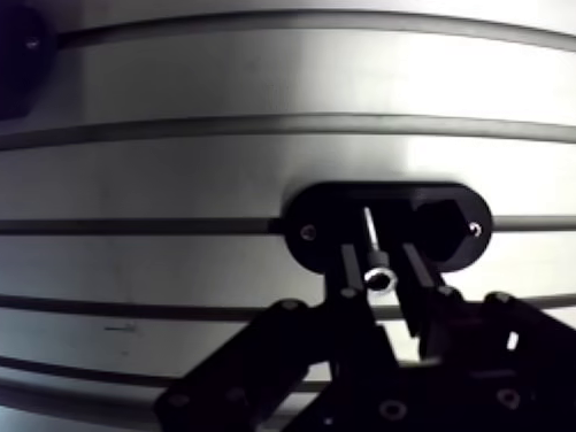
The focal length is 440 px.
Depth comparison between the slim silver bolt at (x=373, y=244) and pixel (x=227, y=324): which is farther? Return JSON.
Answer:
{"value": "pixel (x=227, y=324)"}
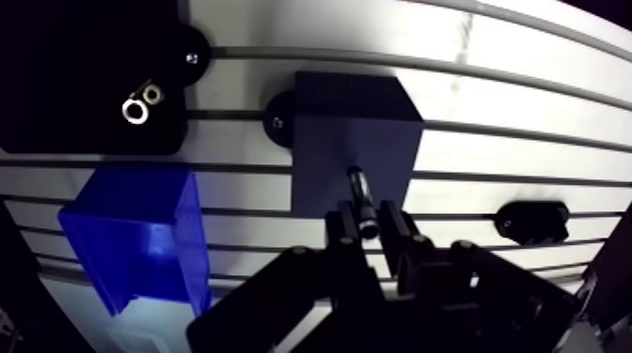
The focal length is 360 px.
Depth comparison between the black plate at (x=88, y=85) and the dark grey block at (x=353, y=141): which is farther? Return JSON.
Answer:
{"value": "black plate"}
